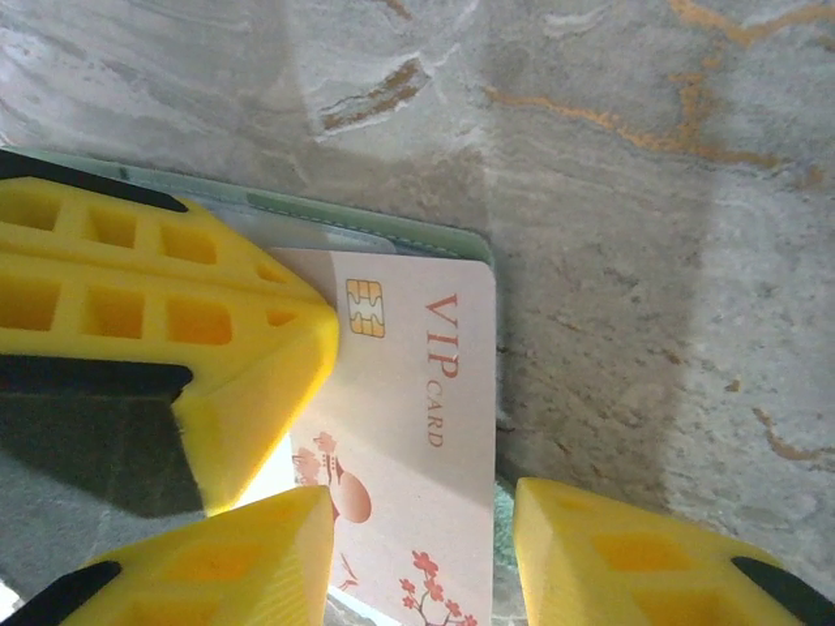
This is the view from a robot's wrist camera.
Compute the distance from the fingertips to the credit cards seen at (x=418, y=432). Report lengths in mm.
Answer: ~16 mm.
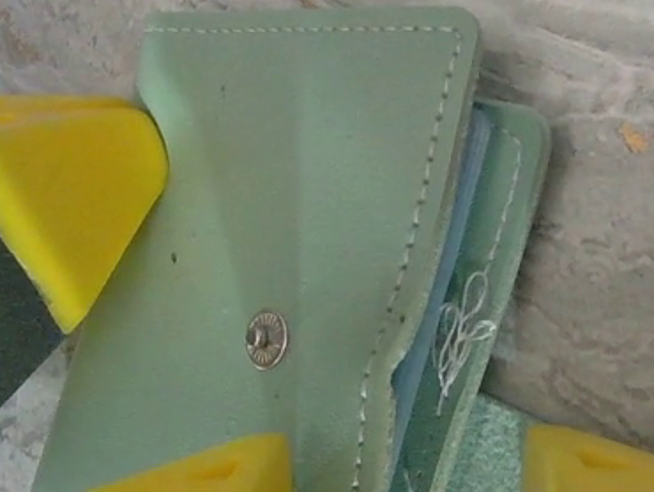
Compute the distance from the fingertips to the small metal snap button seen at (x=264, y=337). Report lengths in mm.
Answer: ~30 mm.
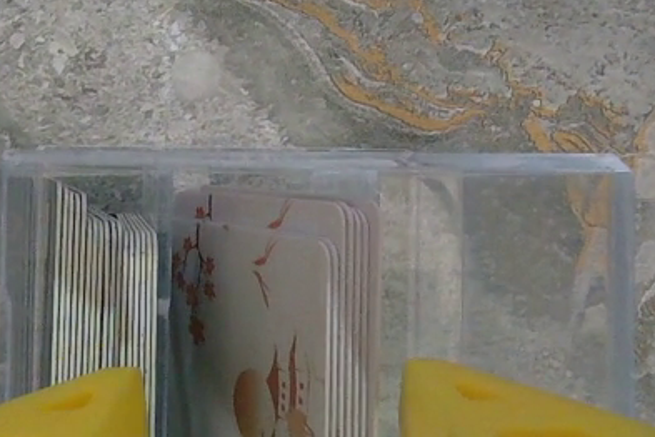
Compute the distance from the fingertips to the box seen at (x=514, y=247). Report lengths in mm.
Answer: ~78 mm.
